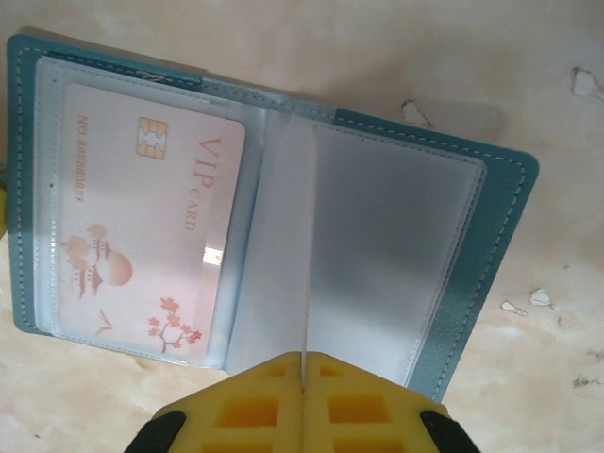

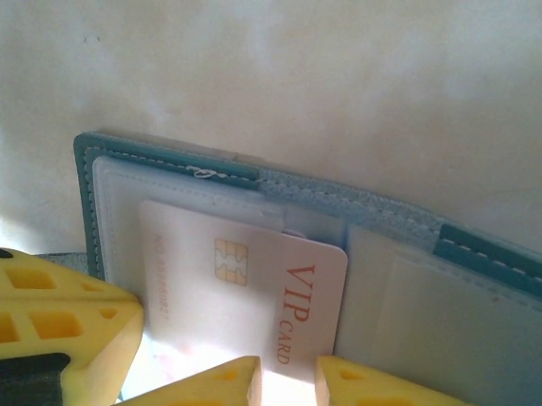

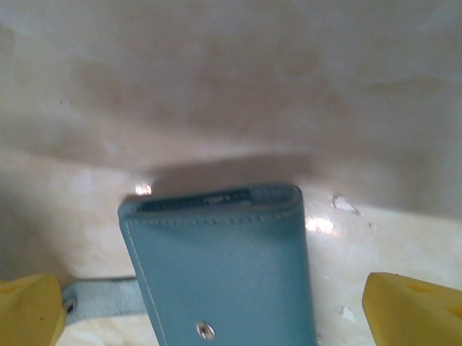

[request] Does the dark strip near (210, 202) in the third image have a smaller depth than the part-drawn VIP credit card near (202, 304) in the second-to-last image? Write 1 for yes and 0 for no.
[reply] 0
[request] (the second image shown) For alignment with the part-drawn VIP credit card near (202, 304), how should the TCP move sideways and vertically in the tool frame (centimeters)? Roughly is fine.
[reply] left by 2, then up by 1
